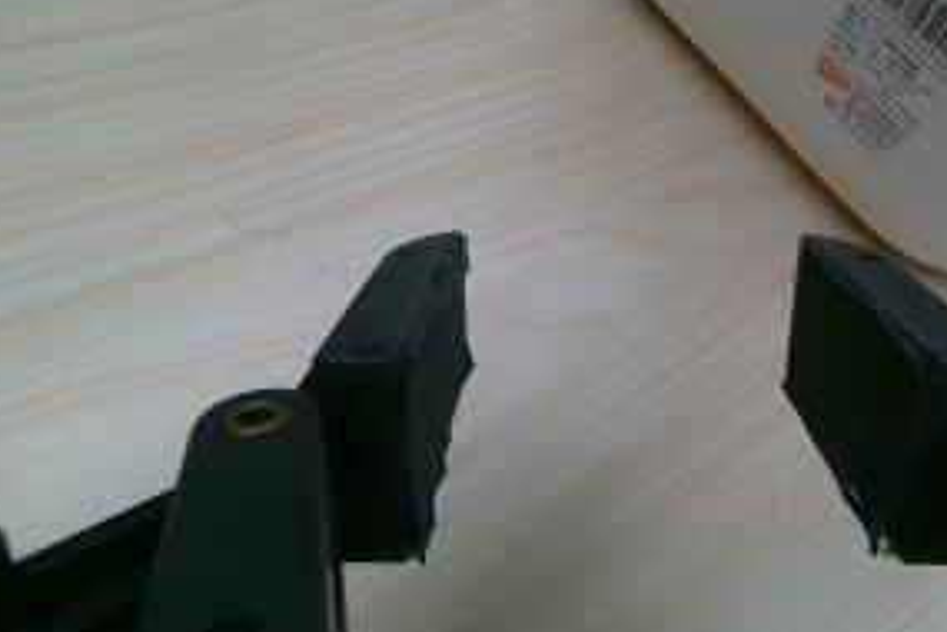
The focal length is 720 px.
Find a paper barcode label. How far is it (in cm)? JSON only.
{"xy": [902, 48], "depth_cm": 13.9}
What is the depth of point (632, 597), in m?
0.13
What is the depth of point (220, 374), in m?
0.14
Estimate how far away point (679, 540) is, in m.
0.13
